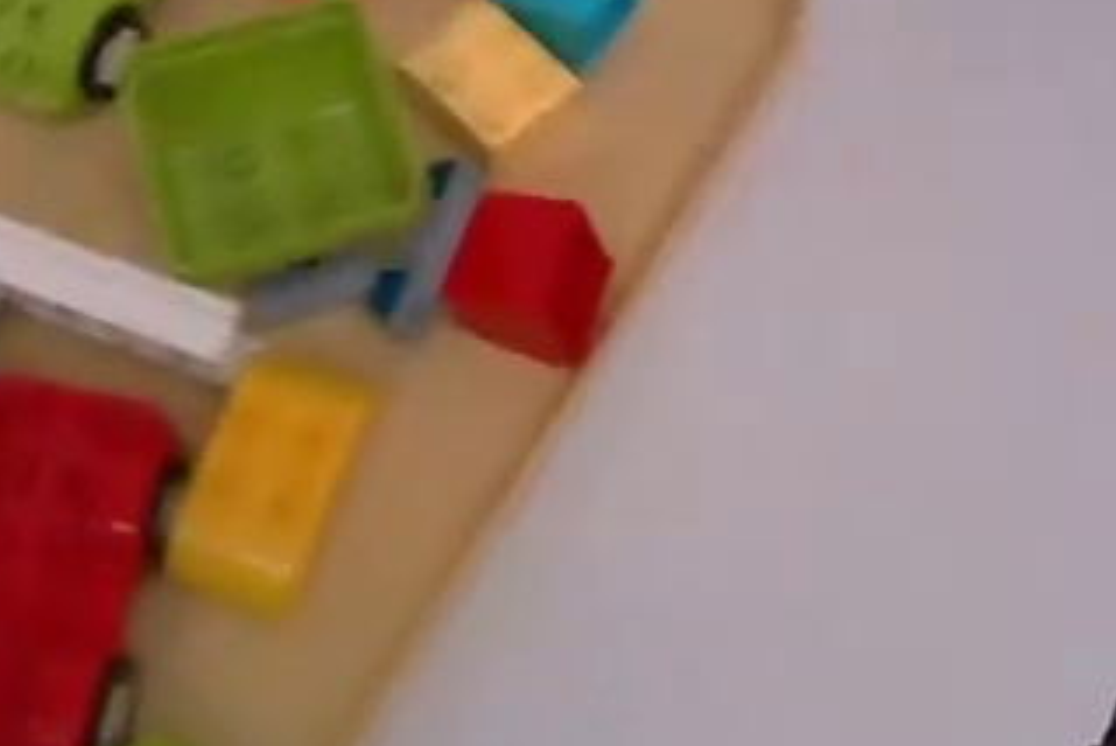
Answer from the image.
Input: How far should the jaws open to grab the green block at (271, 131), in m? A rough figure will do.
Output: 0.07
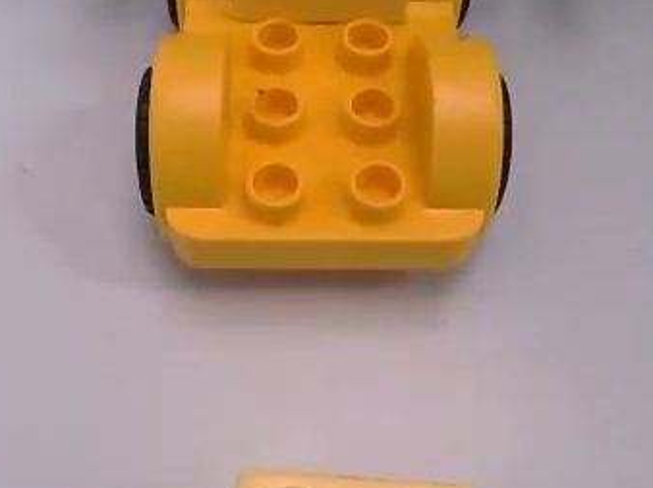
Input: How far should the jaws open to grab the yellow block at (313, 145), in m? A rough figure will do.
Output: 0.06
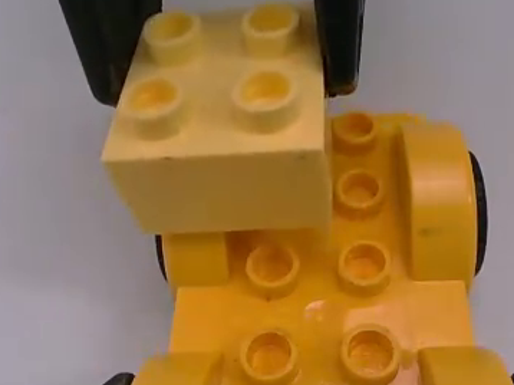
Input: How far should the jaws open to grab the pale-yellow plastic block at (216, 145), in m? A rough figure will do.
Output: 0.03
